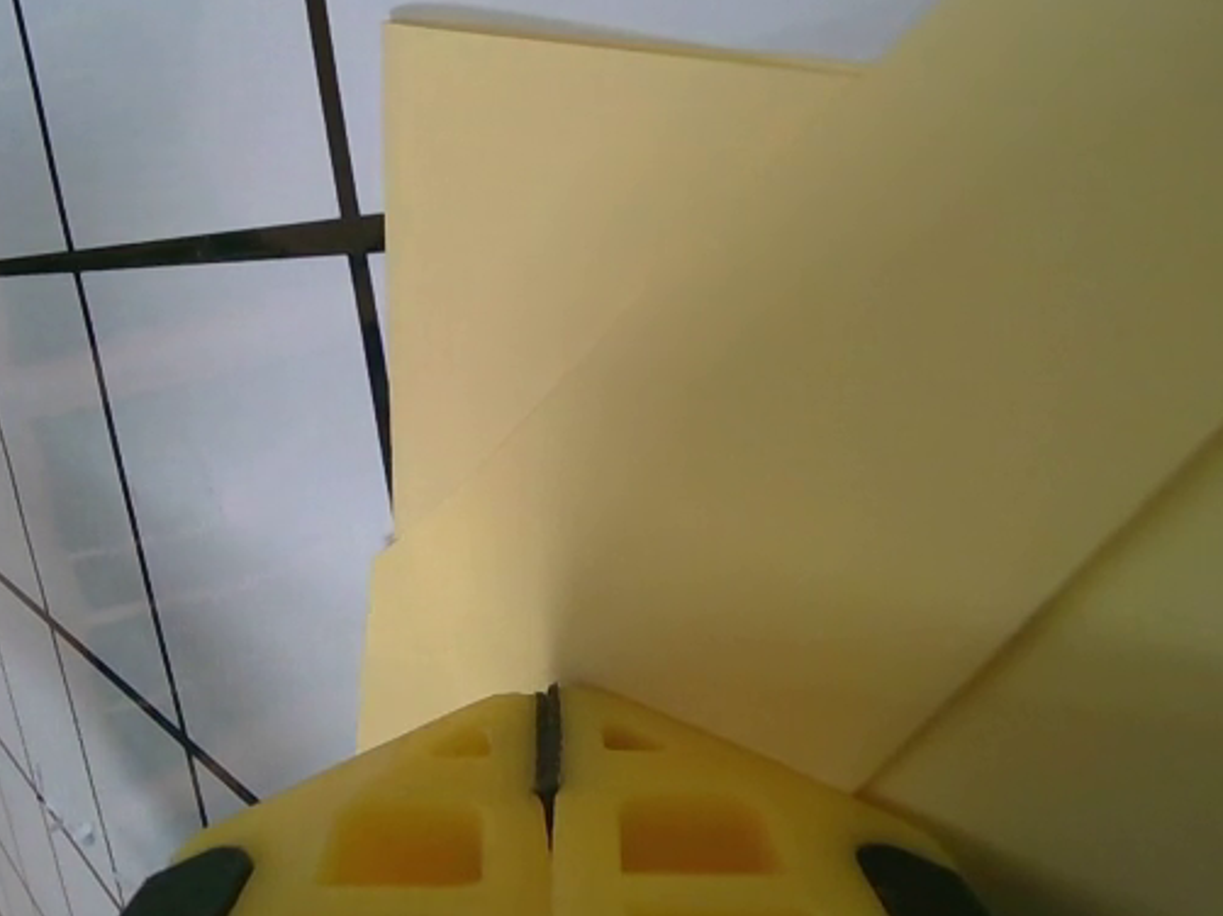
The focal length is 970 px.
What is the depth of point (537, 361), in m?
0.086
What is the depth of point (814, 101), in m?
0.060
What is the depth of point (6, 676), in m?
0.356
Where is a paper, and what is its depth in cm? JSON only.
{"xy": [1014, 276], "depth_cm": 5.3}
